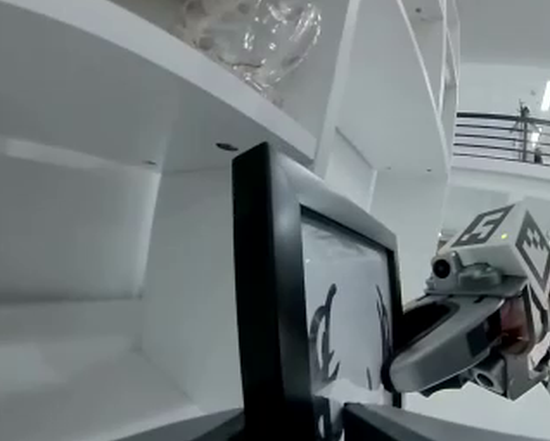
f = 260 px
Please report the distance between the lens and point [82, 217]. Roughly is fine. roughly 10 inches
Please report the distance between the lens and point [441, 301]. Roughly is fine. roughly 7 inches
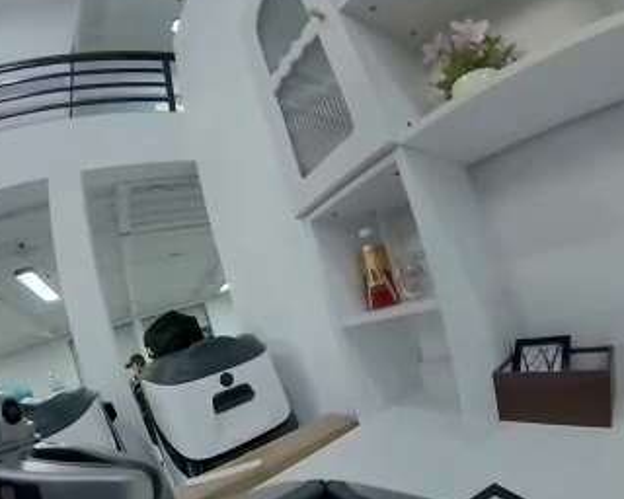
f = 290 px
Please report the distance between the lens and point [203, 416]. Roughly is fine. roughly 36 inches
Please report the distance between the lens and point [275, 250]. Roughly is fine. roughly 52 inches
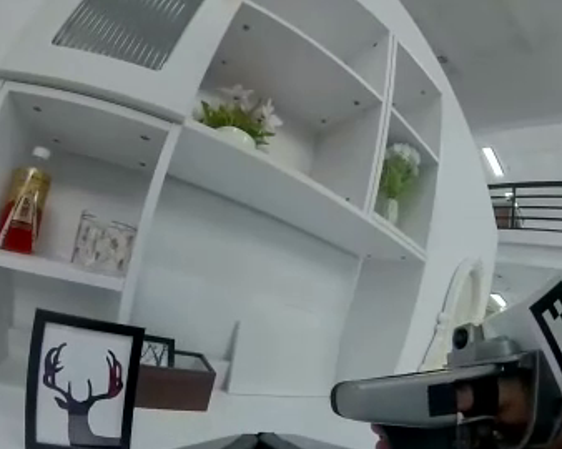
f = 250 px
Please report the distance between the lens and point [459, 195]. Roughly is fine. roughly 55 inches
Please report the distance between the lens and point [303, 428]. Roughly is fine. roughly 18 inches
